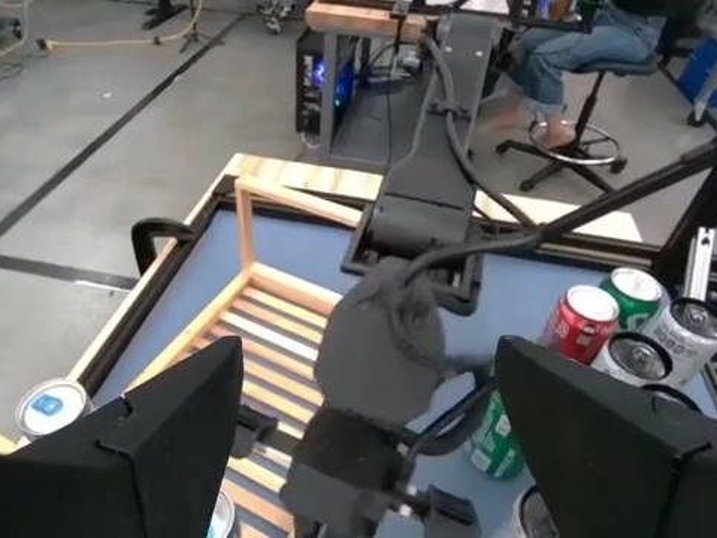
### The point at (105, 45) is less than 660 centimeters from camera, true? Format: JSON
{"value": true}

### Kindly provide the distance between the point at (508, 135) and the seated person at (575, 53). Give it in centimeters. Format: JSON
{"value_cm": 65.8}

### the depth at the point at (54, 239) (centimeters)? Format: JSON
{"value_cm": 189.5}

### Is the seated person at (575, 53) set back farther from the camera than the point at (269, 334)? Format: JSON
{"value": true}

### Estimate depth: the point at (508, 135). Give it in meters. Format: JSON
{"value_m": 2.951}

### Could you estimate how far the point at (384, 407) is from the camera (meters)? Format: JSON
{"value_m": 0.236}

